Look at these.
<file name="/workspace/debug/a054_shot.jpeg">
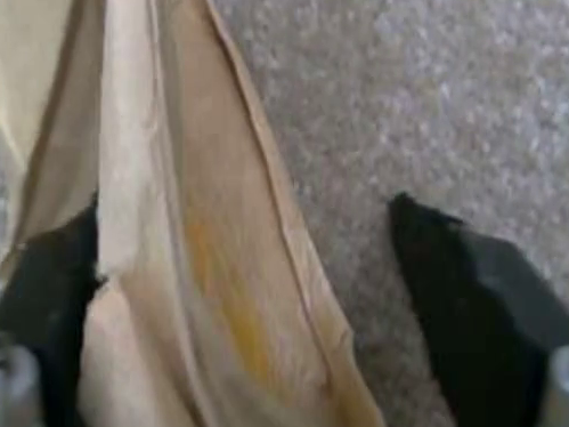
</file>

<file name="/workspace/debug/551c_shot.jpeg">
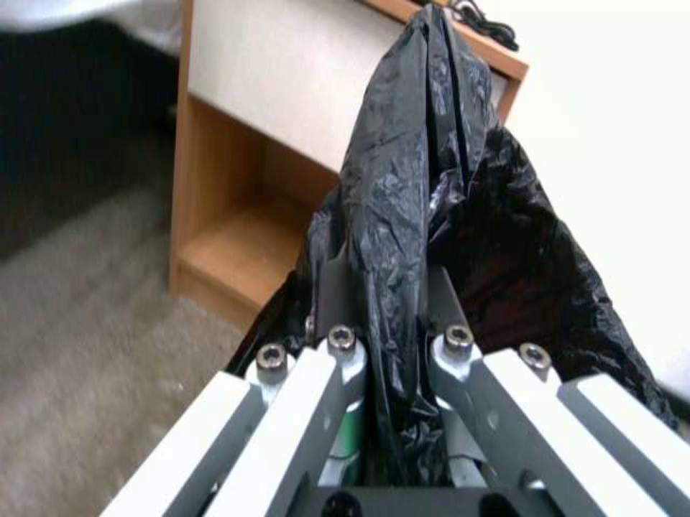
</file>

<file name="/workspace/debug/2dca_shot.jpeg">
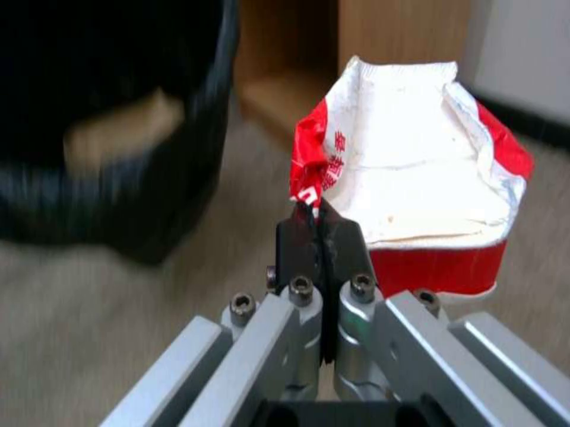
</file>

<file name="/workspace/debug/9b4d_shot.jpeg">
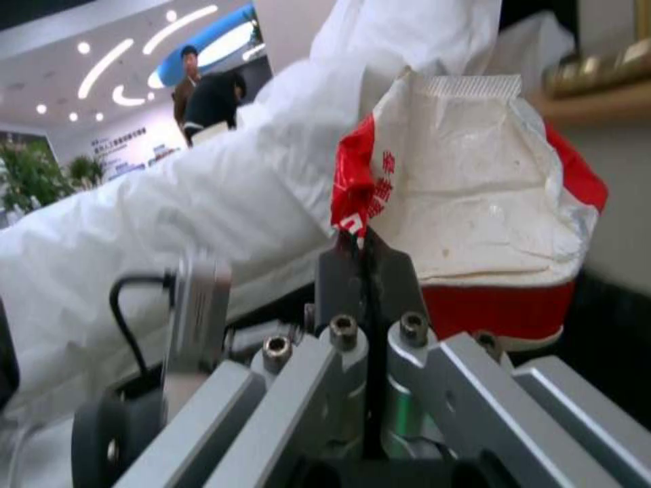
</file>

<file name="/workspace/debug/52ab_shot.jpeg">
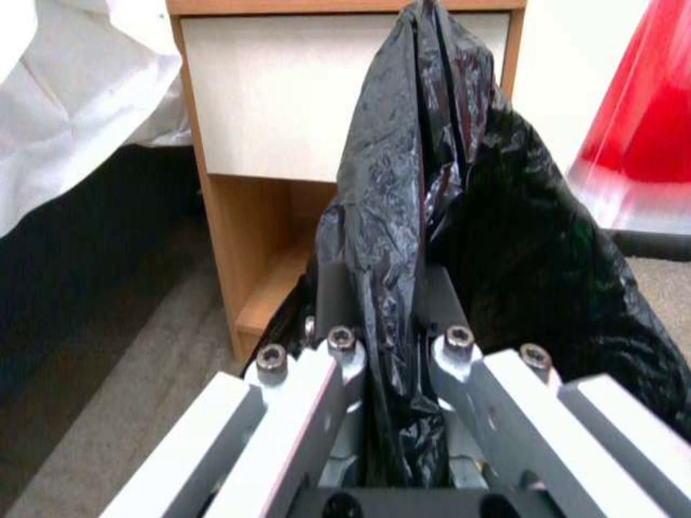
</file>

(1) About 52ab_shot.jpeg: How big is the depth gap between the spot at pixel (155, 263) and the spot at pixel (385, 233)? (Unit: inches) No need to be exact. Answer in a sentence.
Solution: The depth of the spot at pixel (155, 263) minus the depth of the spot at pixel (385, 233) comes out to 29 in.
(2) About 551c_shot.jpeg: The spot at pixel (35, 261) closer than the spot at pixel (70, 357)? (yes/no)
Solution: No
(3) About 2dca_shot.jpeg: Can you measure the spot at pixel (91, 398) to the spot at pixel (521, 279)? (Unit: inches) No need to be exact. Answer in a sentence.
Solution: Between the spot at pixel (91, 398) and the spot at pixel (521, 279), the distance is 21 in.
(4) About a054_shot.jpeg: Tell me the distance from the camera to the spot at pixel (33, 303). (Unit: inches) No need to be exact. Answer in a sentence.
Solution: Seen from the camera, the spot at pixel (33, 303) lies at a depth of 4 in.
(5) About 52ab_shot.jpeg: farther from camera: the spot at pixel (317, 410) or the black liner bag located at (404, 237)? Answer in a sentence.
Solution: Of the pair the spot at pixel (317, 410) and the black liner bag located at (404, 237), the one farther out is the black liner bag located at (404, 237).
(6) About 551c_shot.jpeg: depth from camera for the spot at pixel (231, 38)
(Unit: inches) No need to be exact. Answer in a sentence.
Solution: The camera's distance to the spot at pixel (231, 38) comes out to 16 in.
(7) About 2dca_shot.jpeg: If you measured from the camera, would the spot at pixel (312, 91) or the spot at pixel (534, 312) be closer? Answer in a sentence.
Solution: Of the spot at pixel (312, 91) and the spot at pixel (534, 312), the shallower in depth is the spot at pixel (534, 312).
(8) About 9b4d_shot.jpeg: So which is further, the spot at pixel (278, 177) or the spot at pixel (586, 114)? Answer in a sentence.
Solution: Comparing how far the spot at pixel (278, 177) and the spot at pixel (586, 114) are from the camera, the farther is the spot at pixel (278, 177).
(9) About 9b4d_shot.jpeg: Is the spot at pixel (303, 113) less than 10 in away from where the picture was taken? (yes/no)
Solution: No
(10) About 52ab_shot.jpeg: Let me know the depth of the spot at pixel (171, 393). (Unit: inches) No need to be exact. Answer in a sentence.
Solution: In camera coordinates, the spot at pixel (171, 393) has a depth of 23 in.
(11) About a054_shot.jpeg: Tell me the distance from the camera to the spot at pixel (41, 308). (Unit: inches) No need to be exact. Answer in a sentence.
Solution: The camera's distance to the spot at pixel (41, 308) comes out to 3 in.
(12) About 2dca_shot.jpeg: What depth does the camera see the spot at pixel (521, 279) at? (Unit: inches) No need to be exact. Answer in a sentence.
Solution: In camera coordinates, the spot at pixel (521, 279) has a depth of 14 in.
